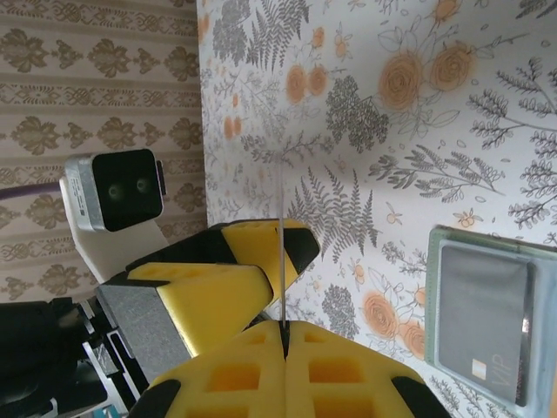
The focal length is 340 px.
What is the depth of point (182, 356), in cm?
12.5
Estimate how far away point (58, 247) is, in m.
0.658
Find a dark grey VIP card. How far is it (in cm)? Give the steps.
Location: (486, 289)
Edge pixels: (439, 322), (530, 327)
Size in pixels = √((530 − 439)² + (327 − 322)²) = 91 px
Real size ≈ 5.6 cm
Depth = focal length × real size / size in pixels = 340 × 5.6 / 91 = 20.9 cm
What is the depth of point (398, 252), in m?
0.273
